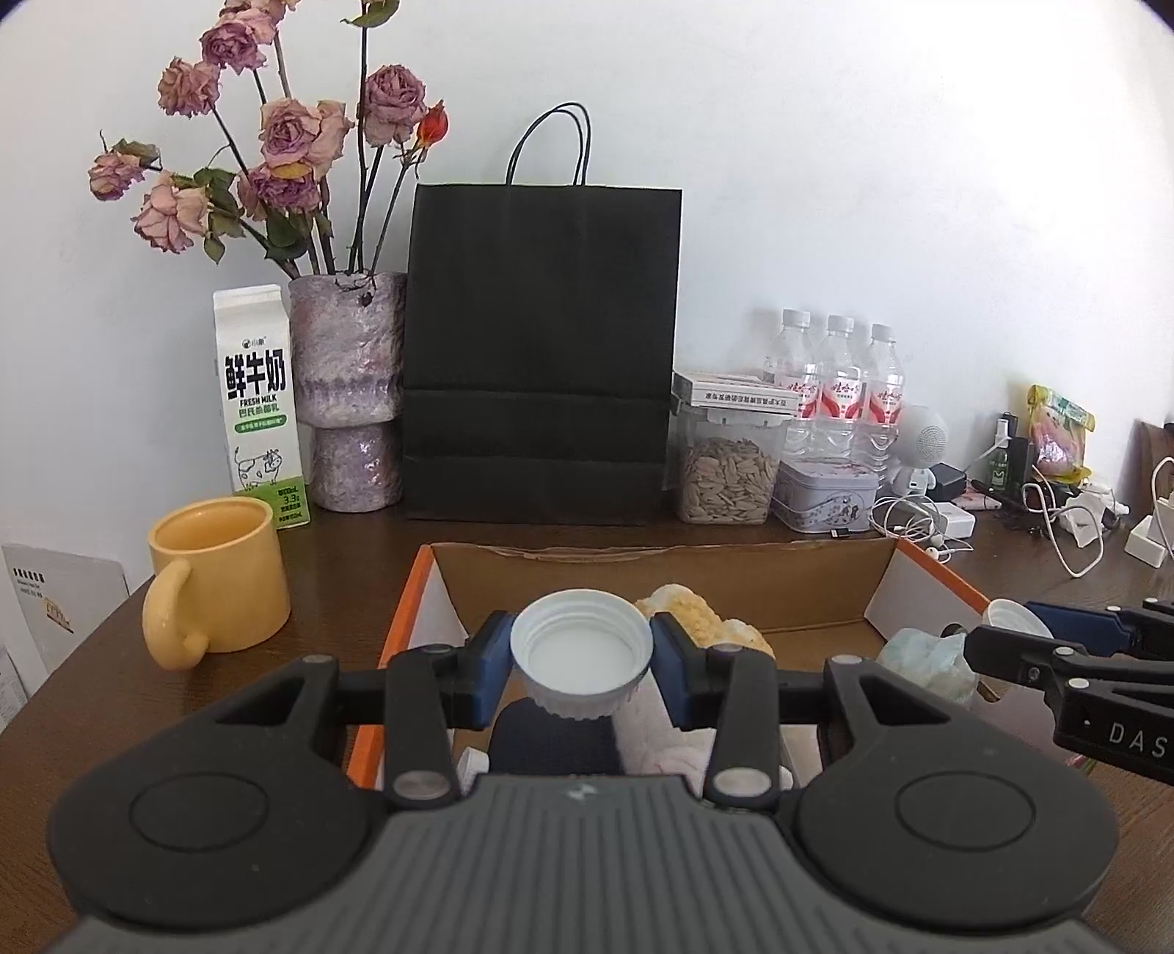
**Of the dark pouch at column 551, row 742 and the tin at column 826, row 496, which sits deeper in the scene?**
The tin.

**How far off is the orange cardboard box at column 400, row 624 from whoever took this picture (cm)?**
23.2 centimetres.

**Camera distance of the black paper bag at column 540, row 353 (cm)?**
49.4 centimetres.

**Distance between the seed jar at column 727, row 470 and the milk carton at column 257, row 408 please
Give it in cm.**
45.3 centimetres.

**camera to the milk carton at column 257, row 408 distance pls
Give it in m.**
0.434 metres.

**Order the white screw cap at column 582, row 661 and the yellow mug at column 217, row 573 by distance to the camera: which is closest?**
The white screw cap.

